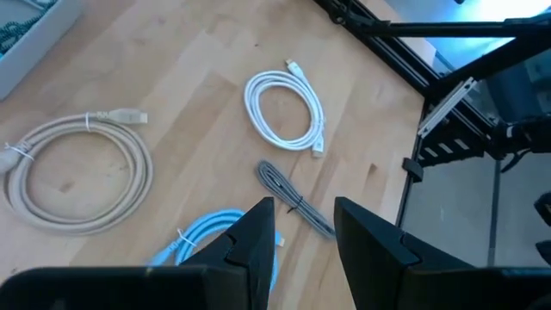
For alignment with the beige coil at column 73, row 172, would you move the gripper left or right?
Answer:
left
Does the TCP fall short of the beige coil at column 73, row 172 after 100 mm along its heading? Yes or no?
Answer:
Yes
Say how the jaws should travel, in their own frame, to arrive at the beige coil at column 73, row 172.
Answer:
247 mm left, 70 mm down, 197 mm forward
